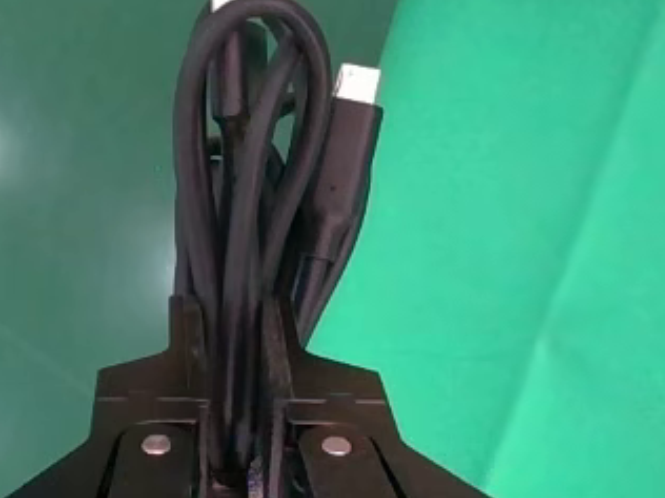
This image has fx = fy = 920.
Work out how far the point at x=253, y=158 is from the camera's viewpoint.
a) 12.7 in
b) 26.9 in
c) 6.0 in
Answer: c)
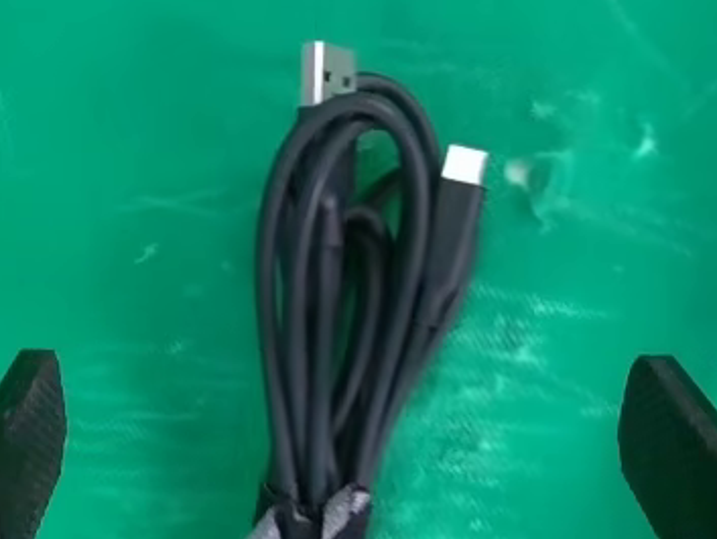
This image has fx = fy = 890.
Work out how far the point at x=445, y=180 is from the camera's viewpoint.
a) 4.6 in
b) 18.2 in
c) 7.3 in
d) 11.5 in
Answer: c)
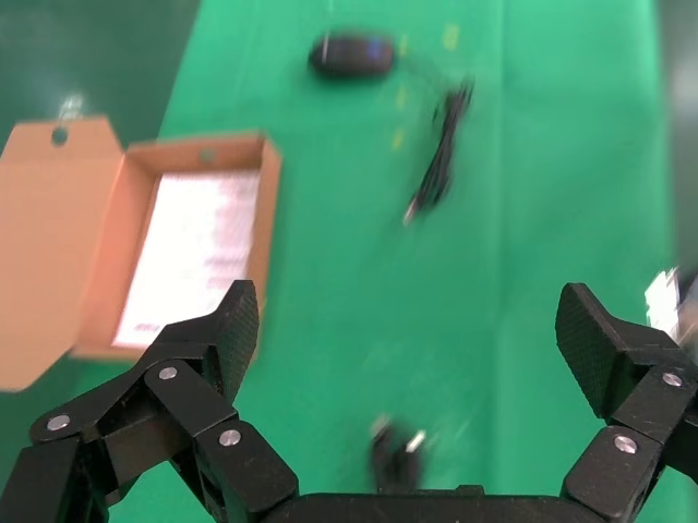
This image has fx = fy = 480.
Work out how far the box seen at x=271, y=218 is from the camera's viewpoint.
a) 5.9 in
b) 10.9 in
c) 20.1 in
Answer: c)
